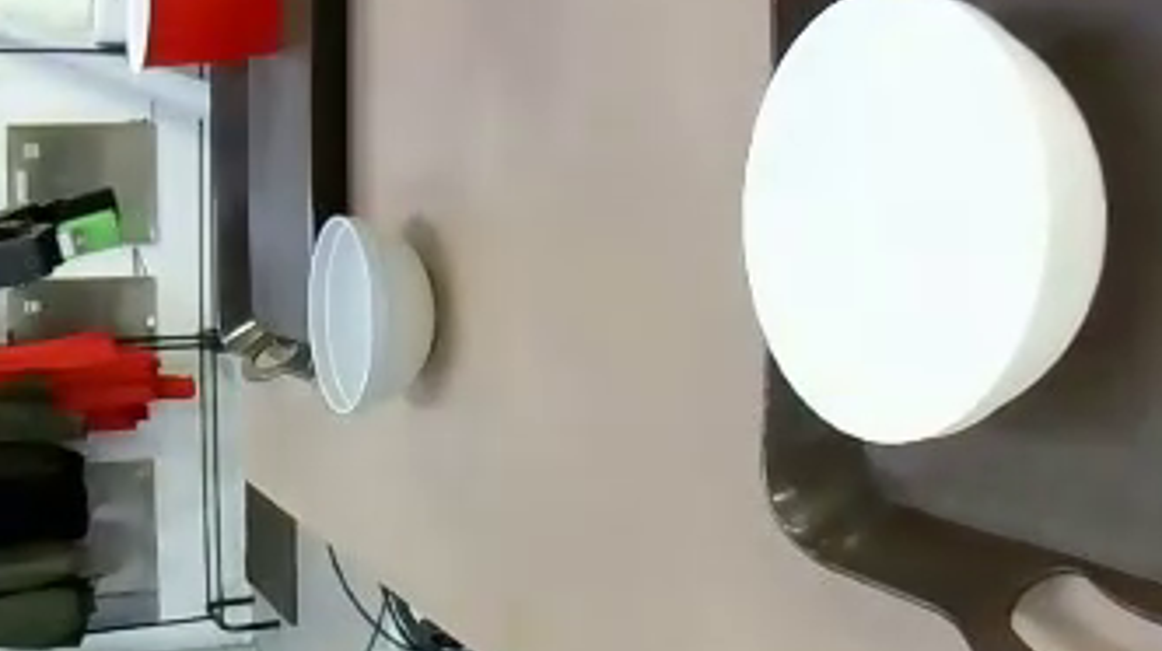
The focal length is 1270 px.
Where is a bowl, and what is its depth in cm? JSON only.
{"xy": [365, 274], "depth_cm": 71.5}
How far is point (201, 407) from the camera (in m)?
4.425
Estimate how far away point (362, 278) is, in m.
0.715
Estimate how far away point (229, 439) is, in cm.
448.0
